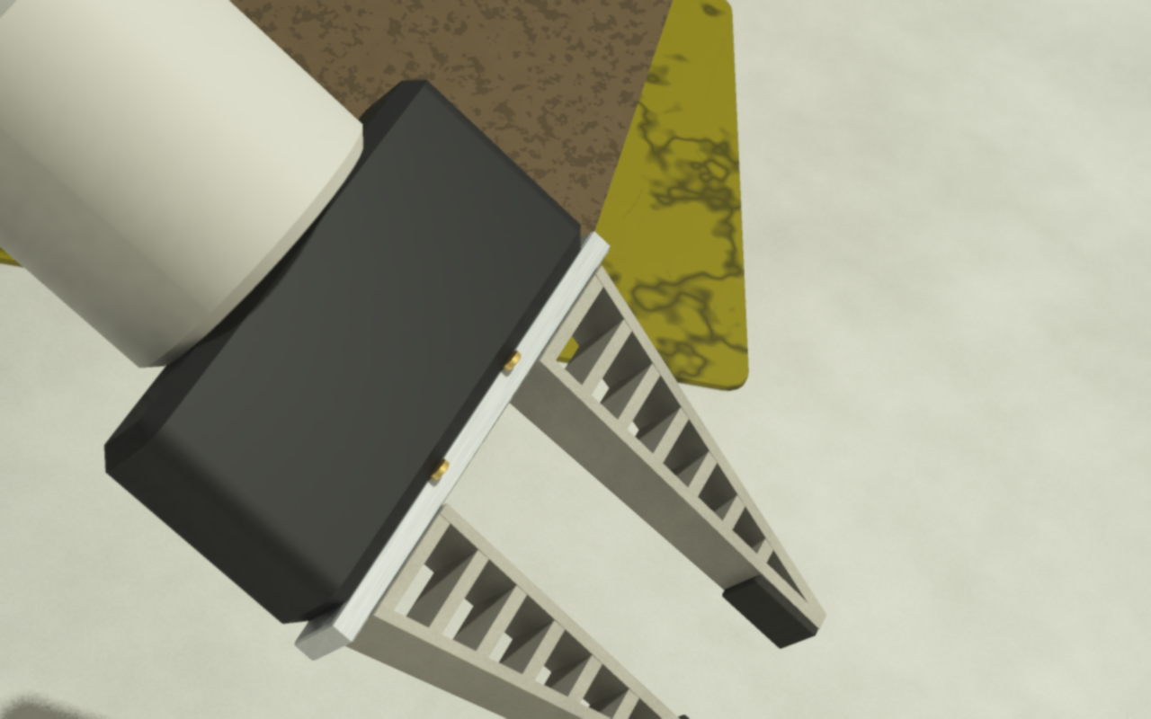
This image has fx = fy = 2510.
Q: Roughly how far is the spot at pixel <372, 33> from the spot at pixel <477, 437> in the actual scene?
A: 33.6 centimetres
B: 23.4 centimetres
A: B
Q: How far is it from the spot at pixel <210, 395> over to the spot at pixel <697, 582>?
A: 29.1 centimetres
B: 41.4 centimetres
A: A
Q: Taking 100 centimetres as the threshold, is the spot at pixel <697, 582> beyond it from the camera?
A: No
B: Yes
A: A
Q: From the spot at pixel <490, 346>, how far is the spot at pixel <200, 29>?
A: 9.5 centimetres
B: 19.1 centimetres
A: A
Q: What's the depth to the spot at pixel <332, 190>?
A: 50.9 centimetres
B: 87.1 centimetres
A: A
